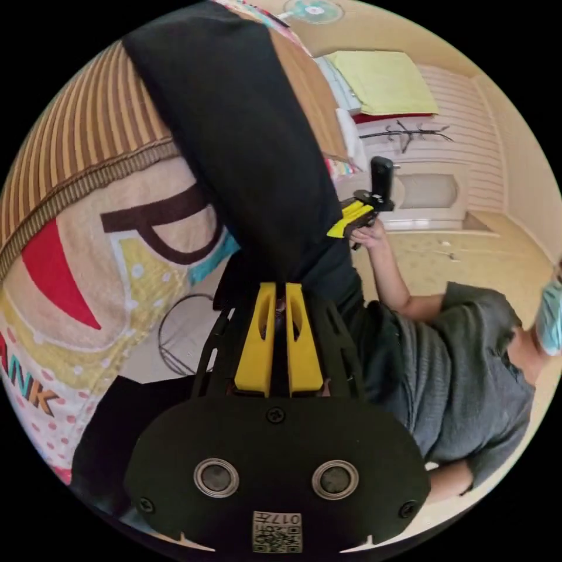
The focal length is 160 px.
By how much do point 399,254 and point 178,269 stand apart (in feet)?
5.677

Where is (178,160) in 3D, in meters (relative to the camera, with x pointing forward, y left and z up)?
(0.087, 0.080, 0.096)

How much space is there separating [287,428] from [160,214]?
139 millimetres

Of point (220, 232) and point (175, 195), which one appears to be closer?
point (175, 195)

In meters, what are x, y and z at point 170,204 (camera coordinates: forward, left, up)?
(0.094, 0.081, 0.059)

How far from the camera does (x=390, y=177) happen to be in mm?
221

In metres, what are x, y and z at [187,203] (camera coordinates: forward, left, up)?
(0.106, 0.074, 0.065)

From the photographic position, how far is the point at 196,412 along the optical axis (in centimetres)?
4.4

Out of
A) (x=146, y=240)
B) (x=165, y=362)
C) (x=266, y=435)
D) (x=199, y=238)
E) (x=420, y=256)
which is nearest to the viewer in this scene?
(x=266, y=435)

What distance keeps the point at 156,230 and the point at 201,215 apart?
0.041 meters

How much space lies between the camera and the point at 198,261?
0.138 metres

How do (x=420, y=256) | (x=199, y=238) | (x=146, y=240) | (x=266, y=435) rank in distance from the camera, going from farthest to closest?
1. (x=420, y=256)
2. (x=199, y=238)
3. (x=146, y=240)
4. (x=266, y=435)

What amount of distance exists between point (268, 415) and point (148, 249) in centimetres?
12.1

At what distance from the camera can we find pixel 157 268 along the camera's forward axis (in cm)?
10.2

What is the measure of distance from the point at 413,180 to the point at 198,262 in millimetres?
3009

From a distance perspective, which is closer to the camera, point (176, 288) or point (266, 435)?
point (266, 435)

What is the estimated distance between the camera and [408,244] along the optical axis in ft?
4.559

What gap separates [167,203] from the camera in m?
0.092

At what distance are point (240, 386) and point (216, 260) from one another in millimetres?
132

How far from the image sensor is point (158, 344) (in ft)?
2.146

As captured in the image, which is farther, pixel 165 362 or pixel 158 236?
pixel 165 362

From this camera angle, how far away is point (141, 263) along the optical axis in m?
0.088

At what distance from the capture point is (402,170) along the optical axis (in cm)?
167.8
